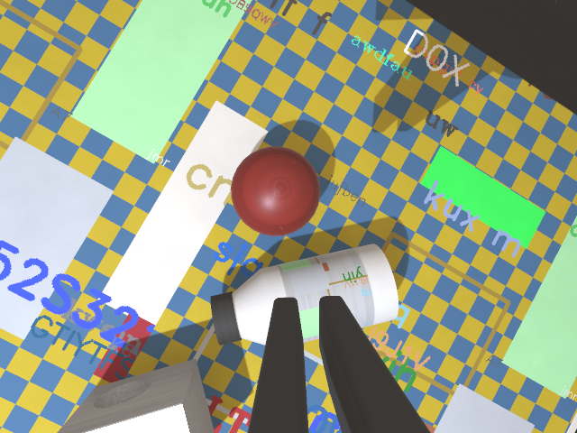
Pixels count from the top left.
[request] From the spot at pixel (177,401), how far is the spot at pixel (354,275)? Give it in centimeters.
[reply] 12 cm
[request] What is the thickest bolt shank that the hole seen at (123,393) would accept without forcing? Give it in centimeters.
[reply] 3 cm
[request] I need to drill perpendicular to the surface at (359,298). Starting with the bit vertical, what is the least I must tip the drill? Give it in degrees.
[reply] 1°
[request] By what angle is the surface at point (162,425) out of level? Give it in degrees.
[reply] 0°
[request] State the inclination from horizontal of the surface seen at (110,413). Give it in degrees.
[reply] 90°
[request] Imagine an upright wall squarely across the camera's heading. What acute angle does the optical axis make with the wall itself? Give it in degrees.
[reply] 7°
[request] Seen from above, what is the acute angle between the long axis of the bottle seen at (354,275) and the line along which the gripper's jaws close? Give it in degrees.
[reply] 10°
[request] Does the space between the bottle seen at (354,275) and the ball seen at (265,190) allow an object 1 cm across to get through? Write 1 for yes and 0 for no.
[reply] 1
